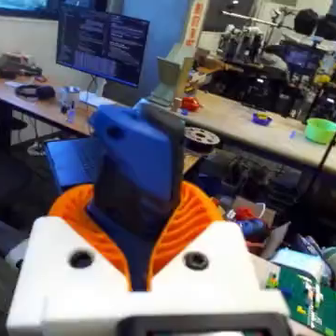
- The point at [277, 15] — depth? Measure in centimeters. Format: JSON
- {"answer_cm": 587}
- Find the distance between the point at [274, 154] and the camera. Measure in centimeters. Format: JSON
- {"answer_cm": 211}
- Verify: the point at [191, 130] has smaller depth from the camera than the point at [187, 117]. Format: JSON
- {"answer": true}
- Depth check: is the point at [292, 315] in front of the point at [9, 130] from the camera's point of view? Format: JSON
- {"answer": true}
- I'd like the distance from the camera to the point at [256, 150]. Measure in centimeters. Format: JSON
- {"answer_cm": 214}
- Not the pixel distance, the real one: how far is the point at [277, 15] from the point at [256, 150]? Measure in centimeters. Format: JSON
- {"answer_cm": 464}
